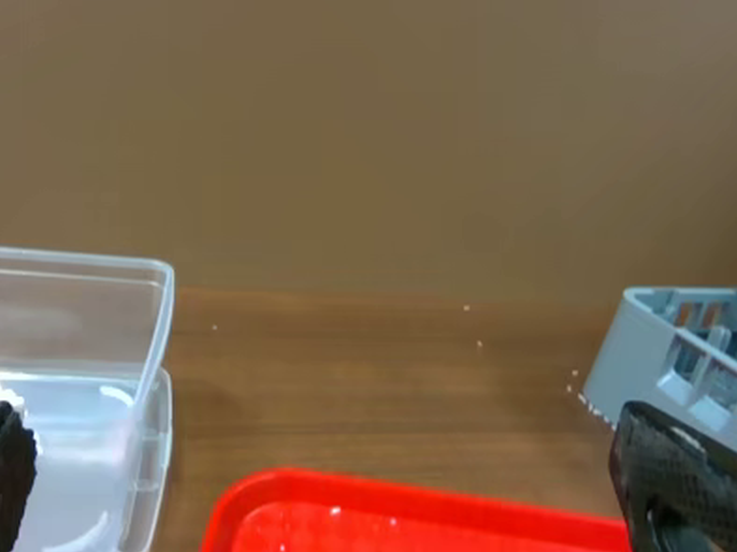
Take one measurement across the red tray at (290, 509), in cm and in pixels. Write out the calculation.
Actual span ≈ 21.5 cm
Opposite edges: (214, 511), (562, 511)
Span in the image = 562 − 214 = 348 px
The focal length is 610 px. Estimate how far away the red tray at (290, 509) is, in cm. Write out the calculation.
Distance from the camera = focal length × actual span ÷ span in the image = 610 × 21.5 ÷ 348 = 37.7 cm
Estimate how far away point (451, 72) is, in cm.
61.0
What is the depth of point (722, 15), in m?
0.63
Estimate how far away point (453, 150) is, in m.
0.64
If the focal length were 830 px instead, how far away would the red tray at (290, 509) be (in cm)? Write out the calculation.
Distance from the camera = focal length × actual span ÷ span in the image = 830 × 21.5 ÷ 348 = 51.3 cm
